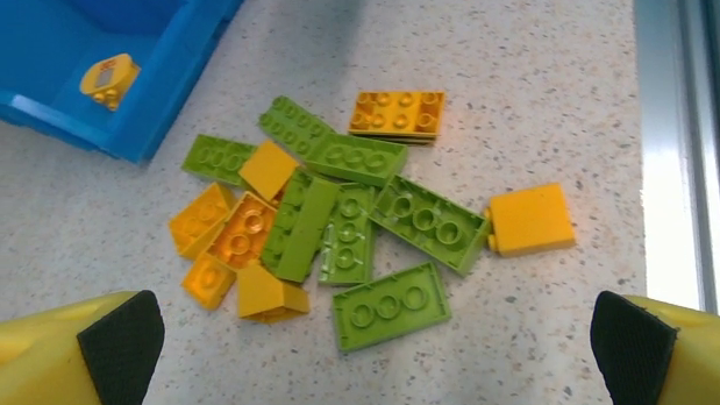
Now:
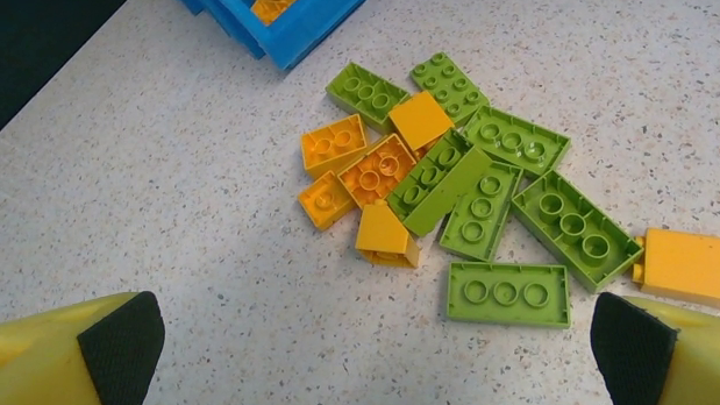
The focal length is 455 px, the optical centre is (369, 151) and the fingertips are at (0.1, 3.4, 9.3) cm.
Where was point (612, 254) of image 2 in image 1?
[465, 234]
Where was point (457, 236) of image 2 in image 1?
[335, 268]
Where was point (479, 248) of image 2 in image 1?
[356, 271]
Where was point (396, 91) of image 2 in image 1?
[244, 148]
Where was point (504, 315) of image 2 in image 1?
[393, 328]
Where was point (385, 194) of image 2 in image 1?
[260, 252]
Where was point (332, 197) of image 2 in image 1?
[215, 271]
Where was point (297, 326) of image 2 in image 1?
out of view
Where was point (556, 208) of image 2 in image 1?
[408, 209]
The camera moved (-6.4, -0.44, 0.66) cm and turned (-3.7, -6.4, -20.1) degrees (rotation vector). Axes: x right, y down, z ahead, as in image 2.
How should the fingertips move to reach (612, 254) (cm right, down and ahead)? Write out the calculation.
In image 1: (465, 234)
Lens distortion: small
With the camera's turn undone = (465, 234) rotated by (3.7, 6.4, 20.1) degrees = (487, 243)
Disparity in x = 487 - 612 = -125 px
Pixels from centre = 487 - 369 = 118 px
Depth = (focal length · move right - pixels from centre · move ahead) / disparity = (455 · (-6.4) - 118 · 0.66) / (-125) = (-2912 - 77.88) / (-125) = -2989.88 / (-125) = 23.9 cm
Right of the camera = (x - centre x) · depth / focal length = (612 - 369) · 23.9 / 455 = 12.8 cm
Down from the camera = (y - centre y) · depth / focal length = (254 - 151) · 23.9 / 455 = 5.4 cm
From the fingertips = (right, down, depth) - fingertips = (12.8, 5.4, 23.9) - (0.1, 3.4, 9.3) = (12.7, 2.0, 14.6) cm
Would closing now pinch that exact spot? no
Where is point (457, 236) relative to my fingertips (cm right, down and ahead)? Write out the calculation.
In image 1: (335, 268)
Lens distortion: small
With the camera's turn undone = (335, 268) rotated by (3.7, 6.4, 20.1) degrees = (353, 227)
Disparity in x = 353 - 457 = -104 px
Pixels from centre = 353 - 369 = -16 px
Depth = (focal length · move right - pixels from centre · move ahead) / disparity = (455 · (-6.4) - (-16) · 0.66) / (-104) = (-2912 - (-10.56)) / (-104) = -2901.44 / (-104) = 27.9 cm
Right of the camera = (x - centre x) · depth / focal length = (457 - 369) · 27.9 / 455 = 5.4 cm
Down from the camera = (y - centre y) · depth / focal length = (236 - 151) · 27.9 / 455 = 5.2 cm
From the fingertips = (right, down, depth) - fingertips = (5.4, 5.2, 27.9) - (0.1, 3.4, 9.3) = (5.3, 1.8, 18.6) cm
Would closing now pinch that exact spot? no
